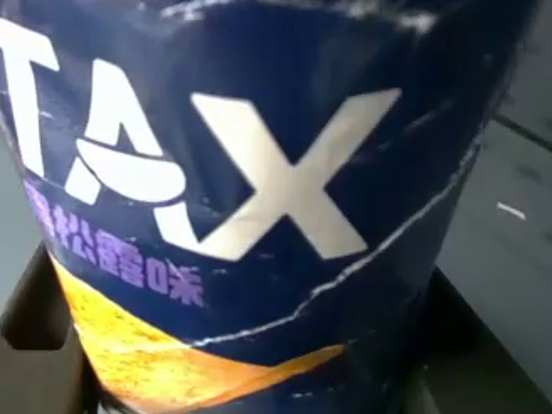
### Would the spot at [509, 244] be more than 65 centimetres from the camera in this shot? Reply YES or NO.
NO

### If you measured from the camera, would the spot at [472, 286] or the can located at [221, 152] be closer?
can located at [221, 152]

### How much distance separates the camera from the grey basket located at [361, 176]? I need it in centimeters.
no grey basket visible

